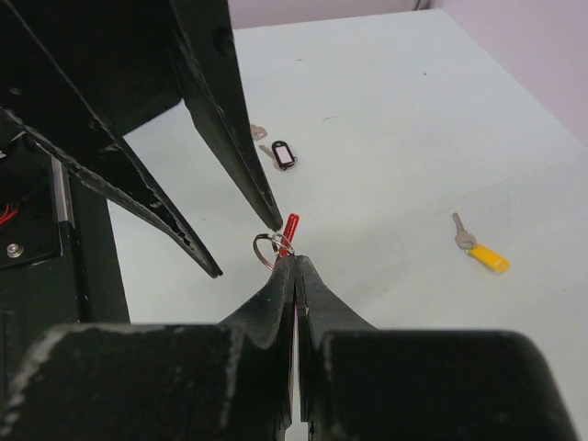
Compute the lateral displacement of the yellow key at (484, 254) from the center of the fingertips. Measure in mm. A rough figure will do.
right: 222 millimeters
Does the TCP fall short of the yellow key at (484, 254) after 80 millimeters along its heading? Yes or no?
yes
